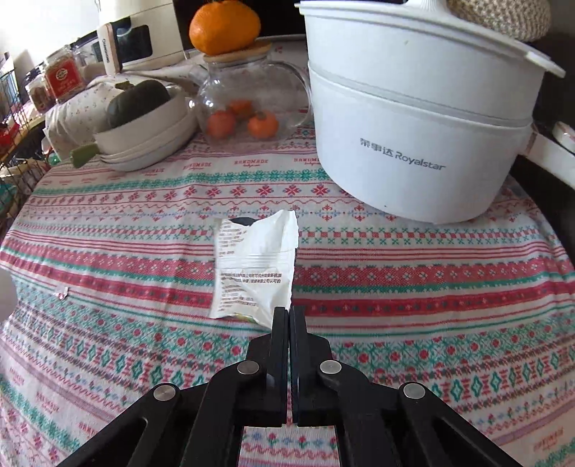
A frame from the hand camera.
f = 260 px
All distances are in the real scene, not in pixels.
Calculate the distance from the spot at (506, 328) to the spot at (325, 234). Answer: 17.9 cm.
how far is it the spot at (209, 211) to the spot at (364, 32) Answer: 21.3 cm.
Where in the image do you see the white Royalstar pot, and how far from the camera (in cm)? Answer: (413, 119), 14.8 cm
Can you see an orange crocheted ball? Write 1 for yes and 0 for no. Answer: 0
